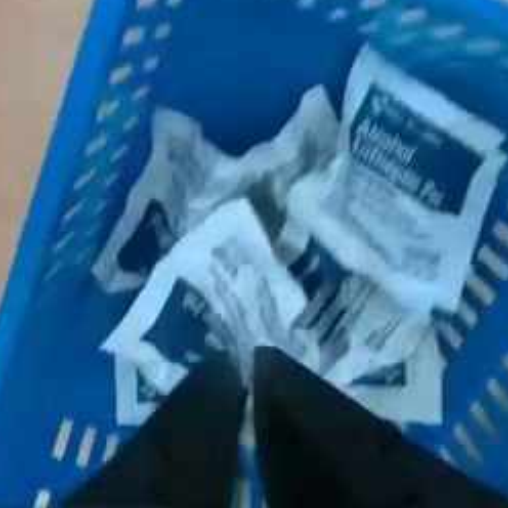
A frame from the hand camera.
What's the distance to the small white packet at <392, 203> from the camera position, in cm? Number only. 15.2
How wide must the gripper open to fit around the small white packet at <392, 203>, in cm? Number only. 3.7
